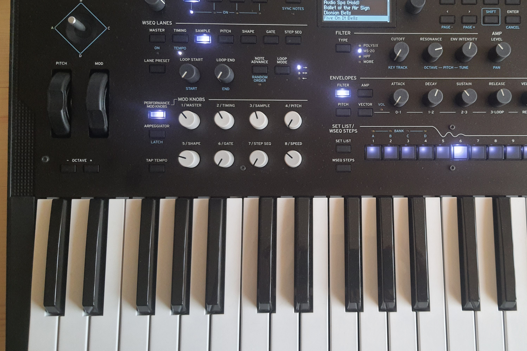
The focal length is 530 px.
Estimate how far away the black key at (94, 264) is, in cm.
42.0
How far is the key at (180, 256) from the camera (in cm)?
42.2
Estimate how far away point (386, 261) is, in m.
0.423
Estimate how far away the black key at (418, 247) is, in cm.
43.0
